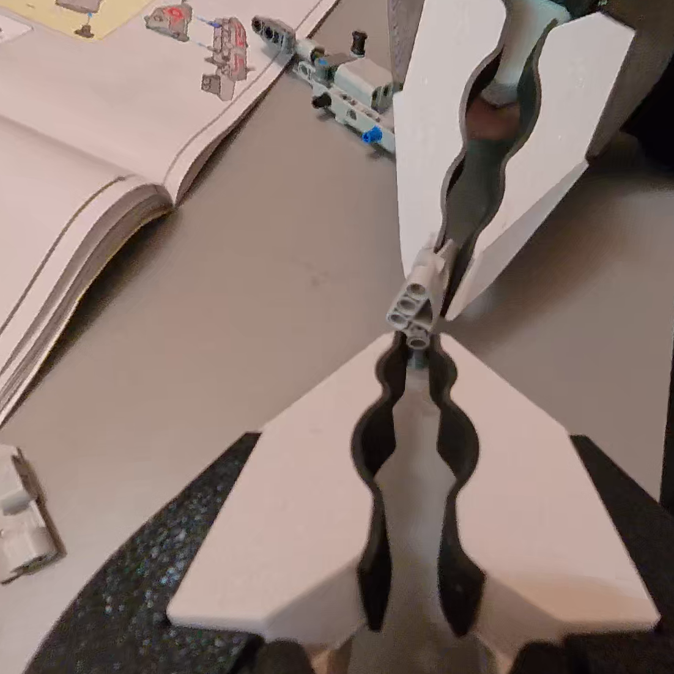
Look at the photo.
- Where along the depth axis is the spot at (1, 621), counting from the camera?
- Around 0.136 meters.
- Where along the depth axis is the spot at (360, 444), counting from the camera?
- Around 0.094 meters.
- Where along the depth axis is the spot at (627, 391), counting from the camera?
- Around 0.189 meters.
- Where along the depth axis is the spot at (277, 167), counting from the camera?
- Around 0.237 meters.
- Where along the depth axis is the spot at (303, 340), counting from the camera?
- Around 0.190 meters.
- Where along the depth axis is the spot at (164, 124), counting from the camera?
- Around 0.234 meters.
